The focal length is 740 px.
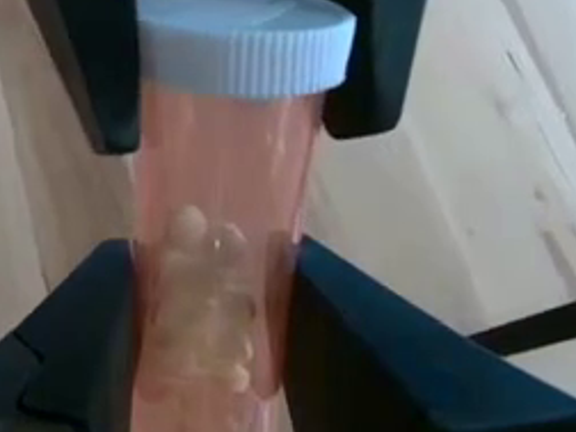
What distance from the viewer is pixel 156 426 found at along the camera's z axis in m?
0.100

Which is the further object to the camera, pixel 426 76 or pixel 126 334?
pixel 426 76

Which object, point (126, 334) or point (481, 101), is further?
point (481, 101)

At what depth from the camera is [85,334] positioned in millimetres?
73

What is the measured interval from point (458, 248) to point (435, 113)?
66 millimetres

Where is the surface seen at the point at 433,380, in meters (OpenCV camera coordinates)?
(0.012, 0.014, 0.070)

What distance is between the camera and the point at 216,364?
0.097 meters

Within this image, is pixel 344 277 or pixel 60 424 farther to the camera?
pixel 344 277

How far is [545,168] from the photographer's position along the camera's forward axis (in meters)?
0.382

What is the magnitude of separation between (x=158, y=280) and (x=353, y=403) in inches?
1.15

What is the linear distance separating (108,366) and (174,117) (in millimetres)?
29

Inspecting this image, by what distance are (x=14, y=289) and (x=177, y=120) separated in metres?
0.208

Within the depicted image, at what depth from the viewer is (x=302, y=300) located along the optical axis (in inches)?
3.58

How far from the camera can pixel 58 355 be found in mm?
68

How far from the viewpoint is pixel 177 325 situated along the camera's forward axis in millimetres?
95

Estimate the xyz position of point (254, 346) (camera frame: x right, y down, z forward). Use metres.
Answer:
(-0.005, 0.016, 0.097)

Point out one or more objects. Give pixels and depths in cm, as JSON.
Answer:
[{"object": "pink-red bottle", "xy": [209, 277], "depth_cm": 9.3}]

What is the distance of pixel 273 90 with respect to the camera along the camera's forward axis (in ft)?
0.272
